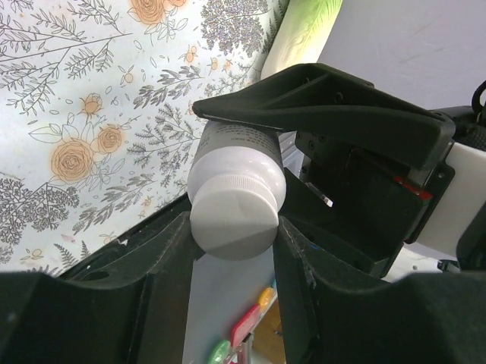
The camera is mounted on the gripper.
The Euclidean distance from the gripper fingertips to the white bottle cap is 3 centimetres.
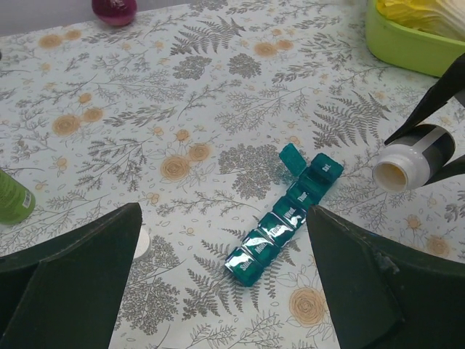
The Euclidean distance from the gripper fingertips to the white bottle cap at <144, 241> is 22 centimetres.
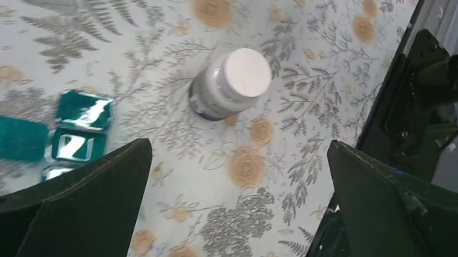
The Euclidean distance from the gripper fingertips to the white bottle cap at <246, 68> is 9 centimetres.
